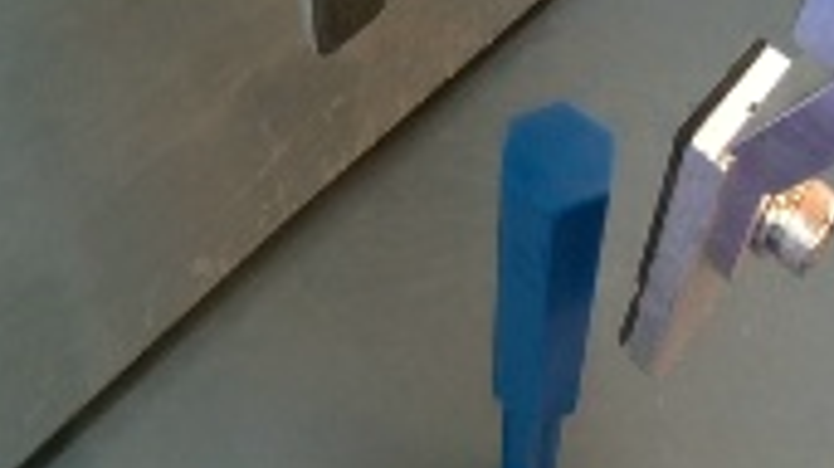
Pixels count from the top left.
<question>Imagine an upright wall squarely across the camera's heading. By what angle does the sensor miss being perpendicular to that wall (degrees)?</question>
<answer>44</answer>
